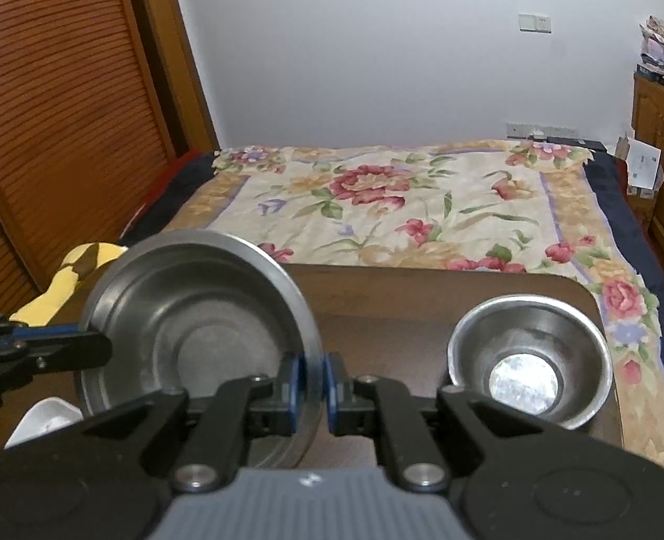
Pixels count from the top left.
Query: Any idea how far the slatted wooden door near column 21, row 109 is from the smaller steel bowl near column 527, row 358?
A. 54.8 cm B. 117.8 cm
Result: B.
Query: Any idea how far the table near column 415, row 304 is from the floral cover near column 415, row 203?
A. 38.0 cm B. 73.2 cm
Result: B.
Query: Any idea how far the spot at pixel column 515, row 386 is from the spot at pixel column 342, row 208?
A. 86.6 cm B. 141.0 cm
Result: A.
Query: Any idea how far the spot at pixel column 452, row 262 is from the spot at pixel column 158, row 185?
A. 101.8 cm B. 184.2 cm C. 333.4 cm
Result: A.
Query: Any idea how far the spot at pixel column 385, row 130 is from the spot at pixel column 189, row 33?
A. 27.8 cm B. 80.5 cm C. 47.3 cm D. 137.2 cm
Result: D.
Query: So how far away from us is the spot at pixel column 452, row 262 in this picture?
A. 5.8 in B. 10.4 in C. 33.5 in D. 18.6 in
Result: C.
